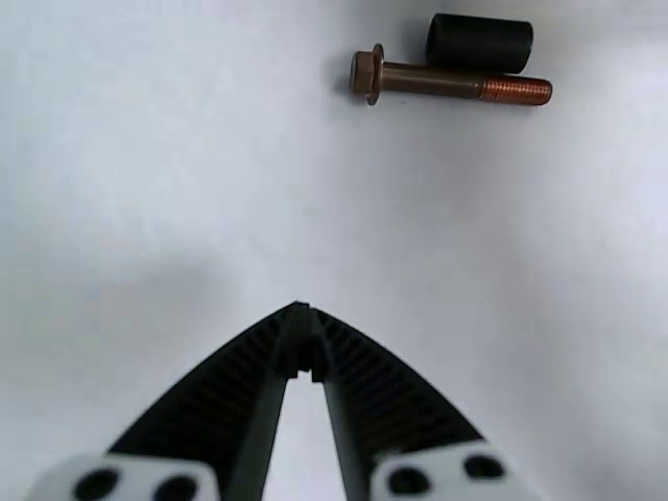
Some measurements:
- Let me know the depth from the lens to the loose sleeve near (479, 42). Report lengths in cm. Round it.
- 16 centimeters
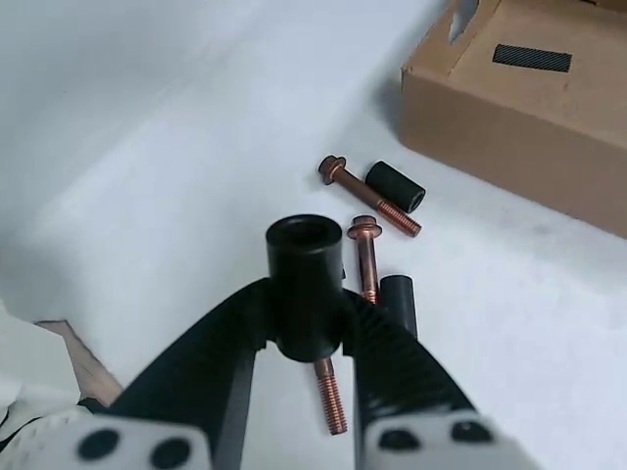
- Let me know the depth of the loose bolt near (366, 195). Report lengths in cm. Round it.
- 27 centimeters
